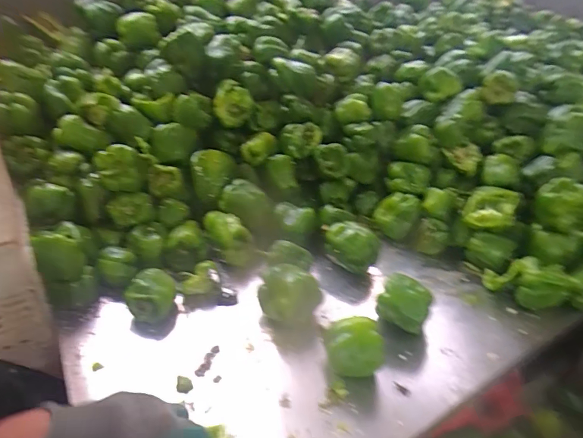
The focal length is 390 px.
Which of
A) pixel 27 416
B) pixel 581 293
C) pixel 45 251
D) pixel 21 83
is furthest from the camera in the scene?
pixel 21 83

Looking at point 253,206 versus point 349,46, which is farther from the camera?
point 349,46

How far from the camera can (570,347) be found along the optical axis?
0.989m

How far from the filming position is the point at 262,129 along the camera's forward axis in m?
0.881

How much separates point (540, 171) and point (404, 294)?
0.460 m

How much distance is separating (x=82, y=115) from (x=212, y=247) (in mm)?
367

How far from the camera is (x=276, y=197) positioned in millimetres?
873

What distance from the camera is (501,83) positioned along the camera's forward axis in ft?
2.959

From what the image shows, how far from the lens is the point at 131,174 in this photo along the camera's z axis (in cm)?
74.0

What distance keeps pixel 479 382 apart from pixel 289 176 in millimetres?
516

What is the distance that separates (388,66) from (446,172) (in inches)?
13.71

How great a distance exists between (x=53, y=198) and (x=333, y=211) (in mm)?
521

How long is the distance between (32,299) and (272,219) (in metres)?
0.426

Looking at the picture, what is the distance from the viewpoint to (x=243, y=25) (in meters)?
0.884

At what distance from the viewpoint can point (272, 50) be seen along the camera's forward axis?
88.9 centimetres

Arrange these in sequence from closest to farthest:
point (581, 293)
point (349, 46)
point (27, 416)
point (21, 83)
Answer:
1. point (27, 416)
2. point (581, 293)
3. point (21, 83)
4. point (349, 46)

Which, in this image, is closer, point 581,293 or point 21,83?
point 581,293

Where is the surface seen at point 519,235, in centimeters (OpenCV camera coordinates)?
(45.6, 3.4, 78.5)

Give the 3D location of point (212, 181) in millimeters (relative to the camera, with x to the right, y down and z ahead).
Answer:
(-161, -76, 801)

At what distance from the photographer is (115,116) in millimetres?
800

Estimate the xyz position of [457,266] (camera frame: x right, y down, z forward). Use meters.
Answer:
(0.342, 0.097, 0.806)

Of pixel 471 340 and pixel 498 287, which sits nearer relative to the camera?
pixel 471 340

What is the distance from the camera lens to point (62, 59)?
2.669 ft
